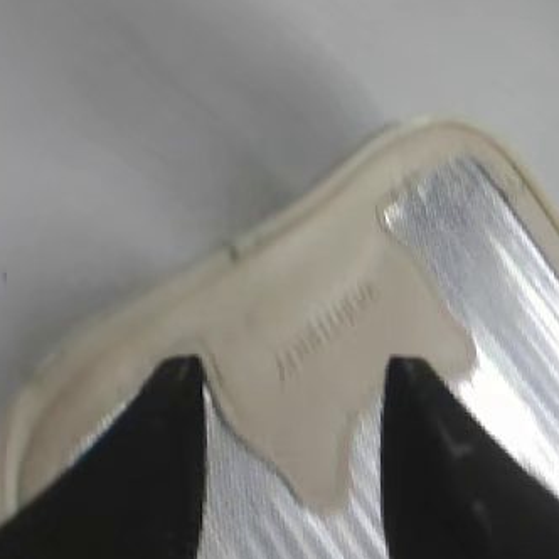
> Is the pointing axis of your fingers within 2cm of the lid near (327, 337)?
No
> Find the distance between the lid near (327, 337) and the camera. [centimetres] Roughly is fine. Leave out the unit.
21
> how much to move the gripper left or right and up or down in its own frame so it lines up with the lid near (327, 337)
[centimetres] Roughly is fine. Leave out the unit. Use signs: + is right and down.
[1, 4]
